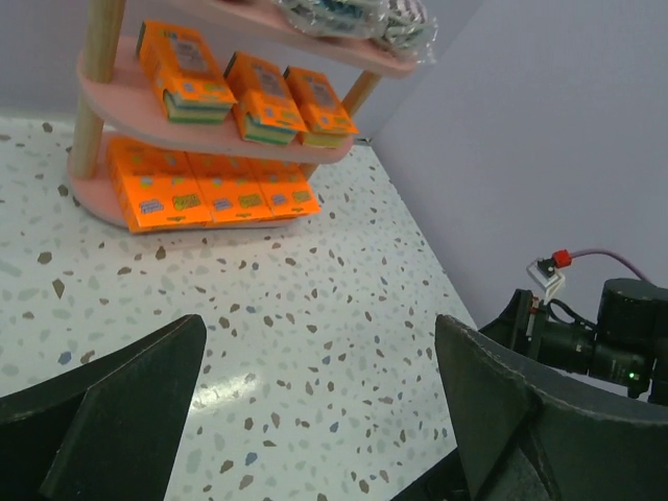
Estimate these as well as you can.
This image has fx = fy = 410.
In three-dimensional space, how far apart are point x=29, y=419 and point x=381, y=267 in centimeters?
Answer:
around 79.6 cm
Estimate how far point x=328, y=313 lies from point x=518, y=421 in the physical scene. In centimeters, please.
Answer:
around 63.0 cm
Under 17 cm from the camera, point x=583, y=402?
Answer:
yes
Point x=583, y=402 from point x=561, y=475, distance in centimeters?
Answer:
around 1.3 cm
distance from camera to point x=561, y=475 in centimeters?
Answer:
around 6.6 cm
